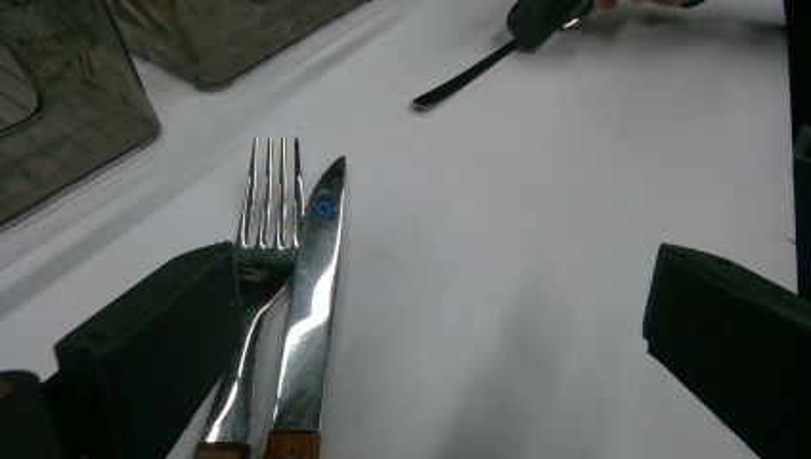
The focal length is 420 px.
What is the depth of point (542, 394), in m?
0.13
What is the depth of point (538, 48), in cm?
25.9
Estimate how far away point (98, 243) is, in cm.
14.6
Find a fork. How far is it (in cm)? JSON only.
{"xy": [266, 251], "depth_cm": 14.8}
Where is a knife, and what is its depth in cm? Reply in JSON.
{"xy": [293, 437], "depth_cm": 10.8}
